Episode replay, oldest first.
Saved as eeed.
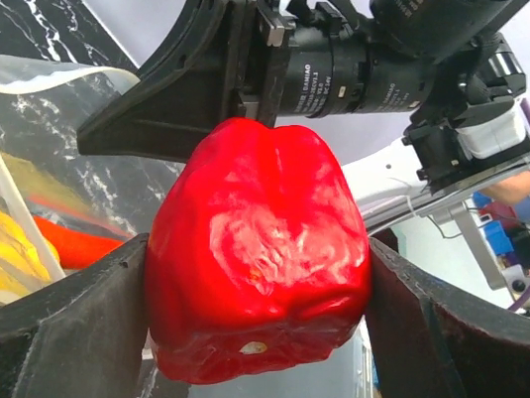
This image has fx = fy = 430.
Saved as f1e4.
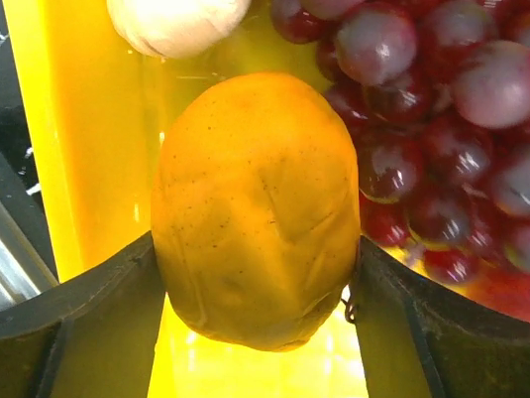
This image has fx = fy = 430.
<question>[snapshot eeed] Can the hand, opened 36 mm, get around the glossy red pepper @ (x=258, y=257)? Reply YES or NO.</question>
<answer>NO</answer>
